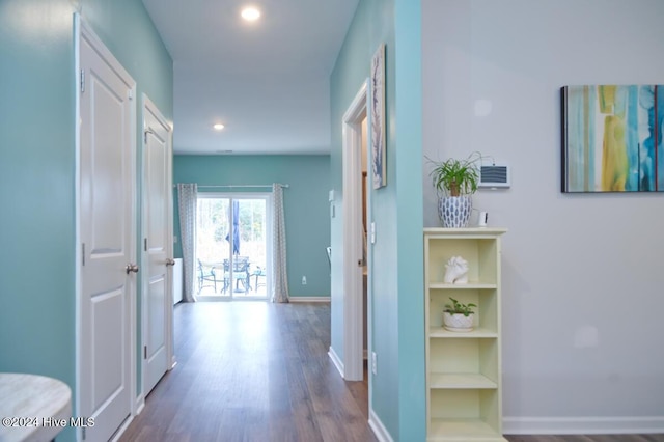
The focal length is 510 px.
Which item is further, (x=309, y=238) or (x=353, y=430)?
(x=309, y=238)

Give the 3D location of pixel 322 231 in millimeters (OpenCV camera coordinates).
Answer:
(-178, 196, 9141)

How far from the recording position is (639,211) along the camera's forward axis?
2840mm

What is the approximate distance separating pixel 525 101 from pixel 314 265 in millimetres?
6599

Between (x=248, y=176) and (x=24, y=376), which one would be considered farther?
(x=248, y=176)

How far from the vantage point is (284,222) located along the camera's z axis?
905cm

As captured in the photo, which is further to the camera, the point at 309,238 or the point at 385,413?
the point at 309,238

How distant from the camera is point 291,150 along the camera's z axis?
884 cm

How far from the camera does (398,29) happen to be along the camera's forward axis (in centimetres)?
238

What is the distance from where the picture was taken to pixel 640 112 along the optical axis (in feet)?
9.25

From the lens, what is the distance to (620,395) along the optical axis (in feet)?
9.13

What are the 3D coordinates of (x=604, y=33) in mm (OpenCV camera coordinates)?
(1528, -1051, 2846)

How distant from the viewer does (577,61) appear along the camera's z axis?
2838 millimetres

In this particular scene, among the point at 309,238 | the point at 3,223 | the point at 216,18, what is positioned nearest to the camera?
the point at 3,223

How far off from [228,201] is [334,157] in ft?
16.1

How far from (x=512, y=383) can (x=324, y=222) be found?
21.4 ft

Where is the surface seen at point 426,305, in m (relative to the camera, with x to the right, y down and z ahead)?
(0.45, 0.40, 2.39)

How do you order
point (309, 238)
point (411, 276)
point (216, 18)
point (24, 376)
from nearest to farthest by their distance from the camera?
point (24, 376), point (411, 276), point (216, 18), point (309, 238)

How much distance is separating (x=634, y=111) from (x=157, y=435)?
317cm

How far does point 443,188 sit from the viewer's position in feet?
8.81

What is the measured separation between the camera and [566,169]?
9.17 feet

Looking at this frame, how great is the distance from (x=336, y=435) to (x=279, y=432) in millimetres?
316

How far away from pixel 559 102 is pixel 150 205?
2.67 meters
